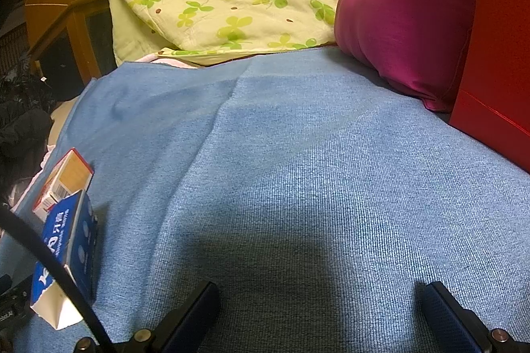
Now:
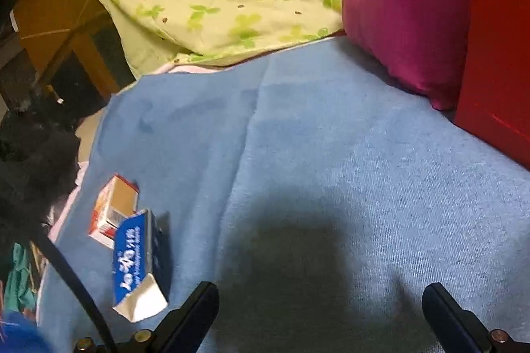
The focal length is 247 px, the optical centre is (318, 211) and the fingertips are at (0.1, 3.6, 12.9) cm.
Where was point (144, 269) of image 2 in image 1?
[62, 260]
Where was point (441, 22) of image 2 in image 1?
[441, 22]
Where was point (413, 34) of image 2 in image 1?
[411, 32]
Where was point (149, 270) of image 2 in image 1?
[66, 261]
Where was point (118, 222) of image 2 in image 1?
[61, 198]
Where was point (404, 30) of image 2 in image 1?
[402, 29]
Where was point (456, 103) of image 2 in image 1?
[452, 103]
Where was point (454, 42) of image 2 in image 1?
[453, 42]
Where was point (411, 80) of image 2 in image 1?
[404, 80]
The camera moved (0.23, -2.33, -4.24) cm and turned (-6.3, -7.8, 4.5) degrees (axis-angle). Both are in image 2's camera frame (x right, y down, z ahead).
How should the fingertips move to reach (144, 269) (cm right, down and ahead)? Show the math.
Match in image 1: (62, 260)
Lens distortion: too large to triangulate
Estimated depth ≈ 15.0 cm
Right of the camera ≈ -13.3 cm
Down from the camera ≈ 4.5 cm
Offset = (right, down, depth) - fingertips = (-13.3, 4.5, 15.0) - (0.1, 3.6, 12.9) = (-13.4, 0.9, 2.1) cm
Would the fingertips close on that exact spot? no
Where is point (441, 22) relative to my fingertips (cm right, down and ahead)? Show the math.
Match in image 1: (441, 22)
Lens distortion: too large to triangulate
Estimated depth ≈ 16.7 cm
Right of the camera ≈ 12.1 cm
Down from the camera ≈ -18.7 cm
Offset = (right, down, depth) - fingertips = (12.1, -18.7, 16.7) - (0.1, 3.6, 12.9) = (12.0, -22.3, 3.8) cm
Would the fingertips close on that exact spot? no
